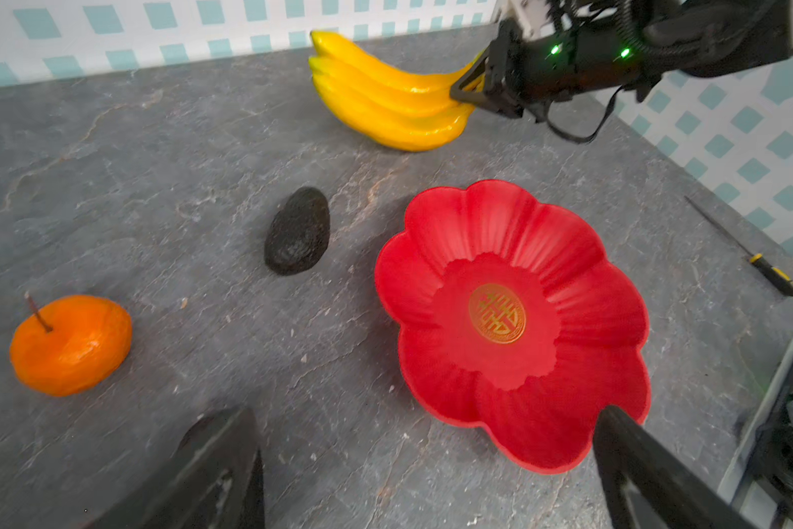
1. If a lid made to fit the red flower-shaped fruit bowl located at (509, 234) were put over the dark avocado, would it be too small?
no
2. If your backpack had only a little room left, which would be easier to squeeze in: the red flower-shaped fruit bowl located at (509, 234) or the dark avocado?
the dark avocado
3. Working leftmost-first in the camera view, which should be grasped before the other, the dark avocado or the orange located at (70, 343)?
the orange
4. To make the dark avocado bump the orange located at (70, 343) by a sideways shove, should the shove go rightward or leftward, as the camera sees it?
leftward
